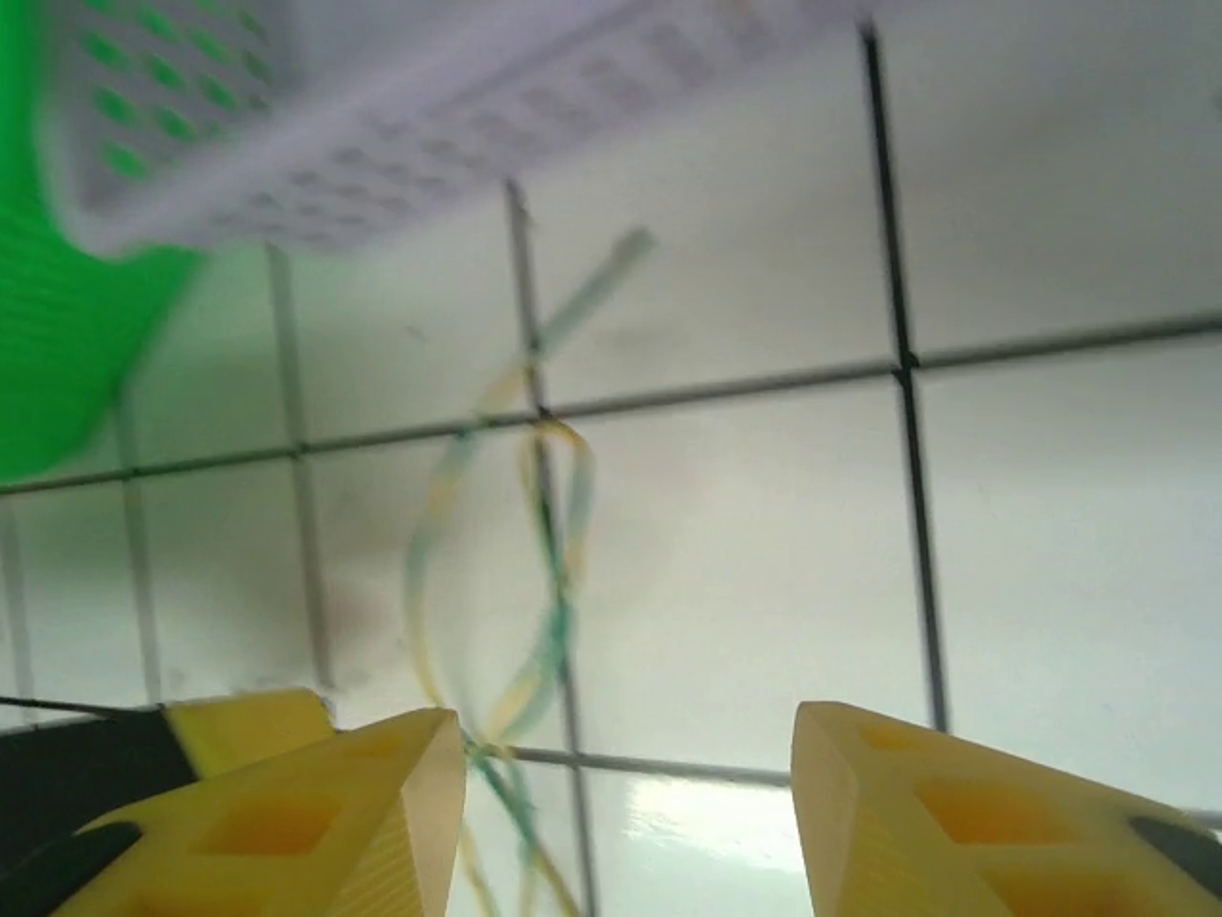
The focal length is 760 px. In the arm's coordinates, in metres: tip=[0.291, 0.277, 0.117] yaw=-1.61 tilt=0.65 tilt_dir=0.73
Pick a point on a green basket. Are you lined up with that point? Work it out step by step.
Green basket: at (79, 314)
Going straight down, the gripper lands at: (822, 599)
Error right in the picture ~ -0.231 m
Error up in the picture ~ 0.087 m
Picture right, in the arm's axes = (cos(yaw), sin(yaw)) = (cos(-1.61), sin(-1.61)) = (-0.039, -0.999)
Picture up, in the arm's axes = (-sin(yaw), cos(yaw)) = (0.999, -0.039)
Move = error right * picture right + error up * picture up = -0.231 * (-0.039, -0.999) + 0.087 * (0.999, -0.039) = (0.096, 0.227) m
New position = tip + move = (0.291, 0.277) + (0.096, 0.227) = (0.387, 0.504) m
Length of the move = sqrt(0.096**2 + 0.227**2) = 0.246 m
Lined up (within 0.02 m)? 0.246 >= 0.02, so no
